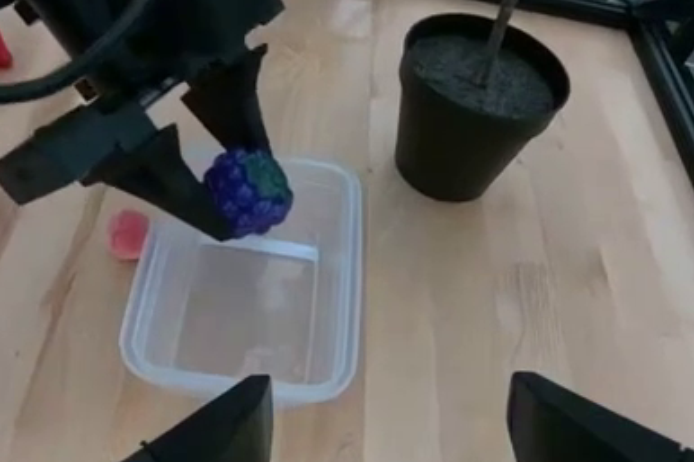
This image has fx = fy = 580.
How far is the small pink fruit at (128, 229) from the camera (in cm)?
39.4
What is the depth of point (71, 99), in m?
0.450
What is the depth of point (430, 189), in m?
0.451
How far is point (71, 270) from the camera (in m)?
0.365
